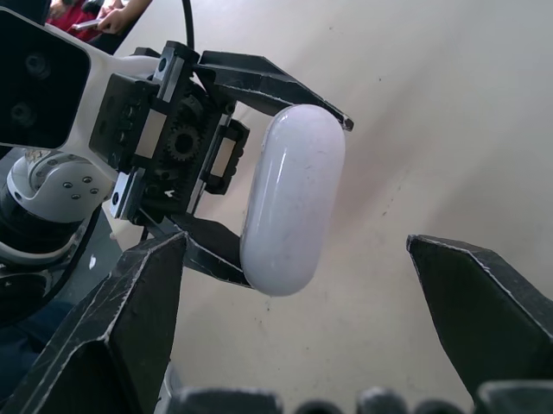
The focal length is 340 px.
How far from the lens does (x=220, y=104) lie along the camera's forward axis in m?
0.148

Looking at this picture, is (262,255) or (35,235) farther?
(35,235)

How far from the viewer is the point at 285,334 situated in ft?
0.644

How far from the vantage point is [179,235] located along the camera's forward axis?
9.8 centimetres

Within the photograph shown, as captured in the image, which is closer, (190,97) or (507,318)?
(507,318)

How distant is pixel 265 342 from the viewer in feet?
0.661

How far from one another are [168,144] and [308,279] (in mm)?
84

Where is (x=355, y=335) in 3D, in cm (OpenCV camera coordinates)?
(3.9, 6.5, 17.0)

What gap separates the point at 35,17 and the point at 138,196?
0.068 m

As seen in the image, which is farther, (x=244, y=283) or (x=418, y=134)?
(x=418, y=134)

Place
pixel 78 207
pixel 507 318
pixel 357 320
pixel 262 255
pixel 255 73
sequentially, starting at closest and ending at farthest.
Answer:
pixel 507 318 → pixel 262 255 → pixel 255 73 → pixel 357 320 → pixel 78 207

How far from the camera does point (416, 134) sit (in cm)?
19.5

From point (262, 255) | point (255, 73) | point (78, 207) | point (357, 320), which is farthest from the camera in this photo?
point (78, 207)

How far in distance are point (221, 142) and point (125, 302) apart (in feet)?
0.341

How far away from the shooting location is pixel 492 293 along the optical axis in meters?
0.067

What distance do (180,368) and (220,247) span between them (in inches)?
6.07

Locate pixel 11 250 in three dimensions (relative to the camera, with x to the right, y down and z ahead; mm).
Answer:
(-191, 30, 239)

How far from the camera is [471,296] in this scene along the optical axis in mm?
74

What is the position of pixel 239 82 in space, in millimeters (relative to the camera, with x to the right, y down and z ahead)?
(-14, -46, 123)

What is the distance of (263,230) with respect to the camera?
0.091 meters

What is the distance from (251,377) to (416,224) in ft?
0.422

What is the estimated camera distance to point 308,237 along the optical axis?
0.093m

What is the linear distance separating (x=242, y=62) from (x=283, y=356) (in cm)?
15.5
